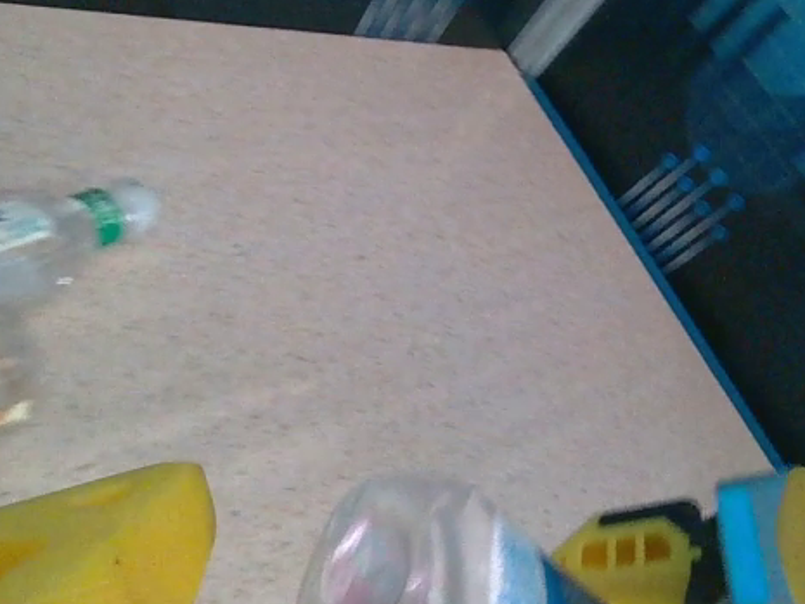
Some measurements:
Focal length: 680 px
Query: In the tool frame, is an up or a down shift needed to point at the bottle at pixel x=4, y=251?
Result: Down.
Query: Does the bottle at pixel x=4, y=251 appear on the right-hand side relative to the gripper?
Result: No.
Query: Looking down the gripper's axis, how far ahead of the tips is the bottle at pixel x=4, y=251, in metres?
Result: 0.265 metres.
